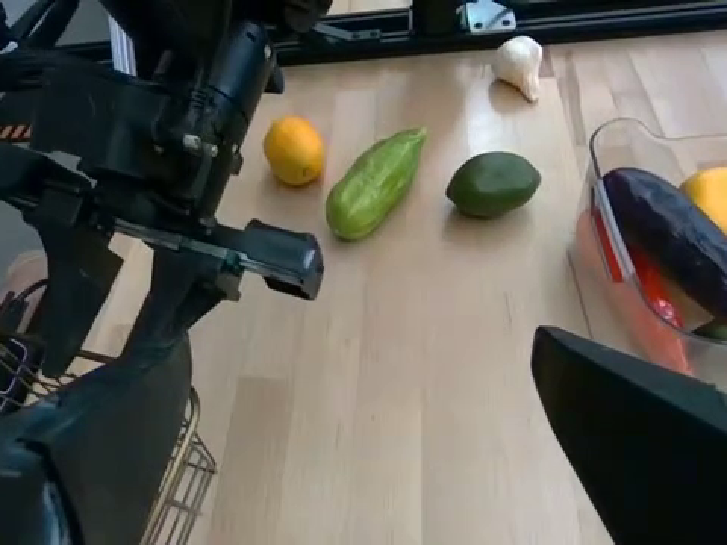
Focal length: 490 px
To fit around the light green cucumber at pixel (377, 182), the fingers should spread 5 centimetres.
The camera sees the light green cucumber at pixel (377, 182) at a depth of 43 centimetres.
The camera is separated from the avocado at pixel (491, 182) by 40 centimetres.
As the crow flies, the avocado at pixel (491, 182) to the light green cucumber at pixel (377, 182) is 9 centimetres.
